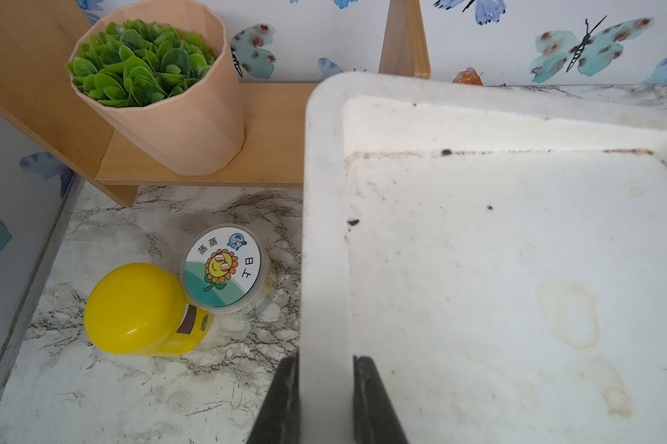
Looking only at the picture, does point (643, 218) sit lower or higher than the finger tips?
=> higher
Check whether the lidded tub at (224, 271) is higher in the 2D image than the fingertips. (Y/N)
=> Y
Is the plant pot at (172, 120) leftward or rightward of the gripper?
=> left
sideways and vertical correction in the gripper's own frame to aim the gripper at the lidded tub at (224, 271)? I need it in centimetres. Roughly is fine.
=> left: 9 centimetres / down: 9 centimetres
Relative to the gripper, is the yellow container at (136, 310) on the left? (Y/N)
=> Y
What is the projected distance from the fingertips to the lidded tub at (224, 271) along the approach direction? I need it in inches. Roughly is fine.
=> ~6 inches
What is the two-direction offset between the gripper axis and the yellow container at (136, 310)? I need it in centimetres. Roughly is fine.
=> left: 15 centimetres / down: 10 centimetres
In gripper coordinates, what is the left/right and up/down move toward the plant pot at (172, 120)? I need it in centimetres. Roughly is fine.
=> left: 12 centimetres / up: 4 centimetres
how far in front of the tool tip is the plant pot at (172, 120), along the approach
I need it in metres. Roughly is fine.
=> ~0.18 metres
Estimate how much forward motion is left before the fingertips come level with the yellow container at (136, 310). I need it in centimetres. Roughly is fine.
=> ~12 centimetres
